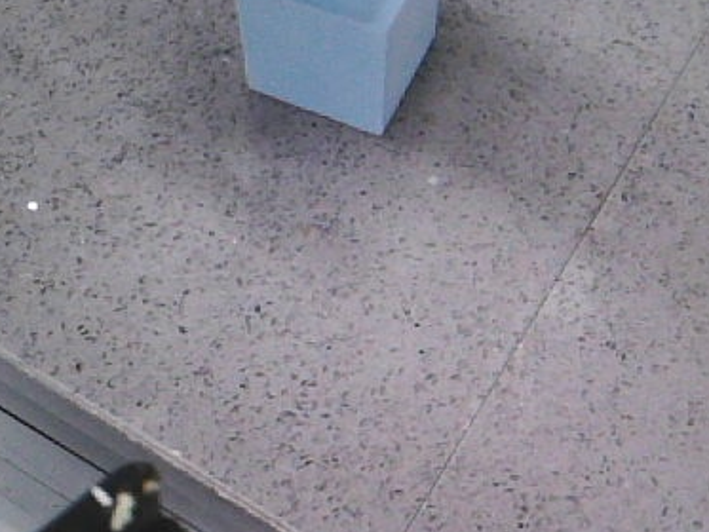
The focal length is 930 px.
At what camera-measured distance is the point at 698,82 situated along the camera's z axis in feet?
1.298

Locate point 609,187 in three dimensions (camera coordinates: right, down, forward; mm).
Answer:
(102, -32, 366)

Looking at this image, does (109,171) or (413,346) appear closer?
(413,346)

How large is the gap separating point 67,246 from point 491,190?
158mm

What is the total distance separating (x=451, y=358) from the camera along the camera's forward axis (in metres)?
0.328

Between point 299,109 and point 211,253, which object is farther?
point 299,109

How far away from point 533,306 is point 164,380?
5.20 inches

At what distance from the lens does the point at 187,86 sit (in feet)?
1.262

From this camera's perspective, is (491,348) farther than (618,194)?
No

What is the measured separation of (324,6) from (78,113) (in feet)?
0.365

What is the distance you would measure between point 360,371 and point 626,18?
210 millimetres

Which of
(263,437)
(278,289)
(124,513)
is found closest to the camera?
(124,513)

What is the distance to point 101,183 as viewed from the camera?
0.361 meters

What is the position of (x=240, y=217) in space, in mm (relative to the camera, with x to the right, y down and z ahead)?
(-42, -18, 355)

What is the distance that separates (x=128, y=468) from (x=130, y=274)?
234 millimetres

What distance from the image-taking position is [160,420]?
1.033 feet

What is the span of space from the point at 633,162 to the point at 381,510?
0.175 metres

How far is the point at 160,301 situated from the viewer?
33.7cm

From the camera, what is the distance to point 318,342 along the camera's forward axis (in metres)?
0.330

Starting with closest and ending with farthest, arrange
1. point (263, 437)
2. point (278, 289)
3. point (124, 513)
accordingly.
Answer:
1. point (124, 513)
2. point (263, 437)
3. point (278, 289)

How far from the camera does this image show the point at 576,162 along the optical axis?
372 millimetres

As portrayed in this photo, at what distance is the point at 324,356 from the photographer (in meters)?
0.327

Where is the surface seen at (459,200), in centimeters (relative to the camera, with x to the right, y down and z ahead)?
(4.1, -2.6, 36.1)
